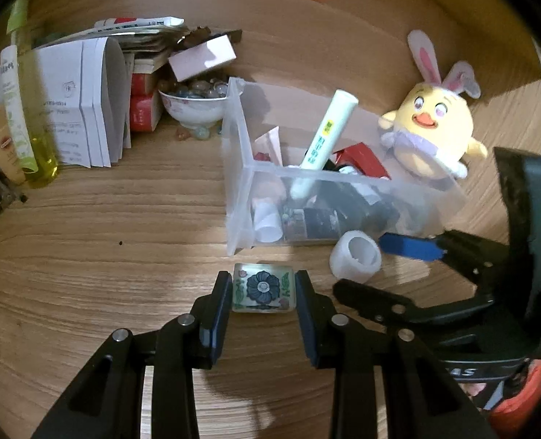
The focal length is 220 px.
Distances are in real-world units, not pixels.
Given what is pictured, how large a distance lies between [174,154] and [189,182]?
0.168ft

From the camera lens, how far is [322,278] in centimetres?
16.2

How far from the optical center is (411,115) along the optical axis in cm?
29.3

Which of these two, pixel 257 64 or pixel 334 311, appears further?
pixel 257 64

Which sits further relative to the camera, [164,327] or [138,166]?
[138,166]

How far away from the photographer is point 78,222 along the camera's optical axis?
13.4cm

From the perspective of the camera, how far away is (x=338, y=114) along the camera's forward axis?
121mm

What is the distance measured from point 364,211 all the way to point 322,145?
0.056 meters

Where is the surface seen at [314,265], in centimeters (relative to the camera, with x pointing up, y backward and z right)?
(-3.5, -16.9, 3.4)

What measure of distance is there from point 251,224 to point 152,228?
0.257ft

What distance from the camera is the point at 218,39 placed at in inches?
7.25

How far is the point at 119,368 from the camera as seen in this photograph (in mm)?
46

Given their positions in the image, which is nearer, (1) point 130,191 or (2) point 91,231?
(2) point 91,231

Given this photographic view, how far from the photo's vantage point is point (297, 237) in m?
0.165

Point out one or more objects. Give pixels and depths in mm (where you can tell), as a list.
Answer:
- small clear flower-printed block [263, 287]
- plush chick [431, 131]: 266 mm

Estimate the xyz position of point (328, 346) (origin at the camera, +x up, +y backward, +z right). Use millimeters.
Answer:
(-45, -69, 21)

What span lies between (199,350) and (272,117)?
0.240m

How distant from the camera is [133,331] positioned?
0.102 m
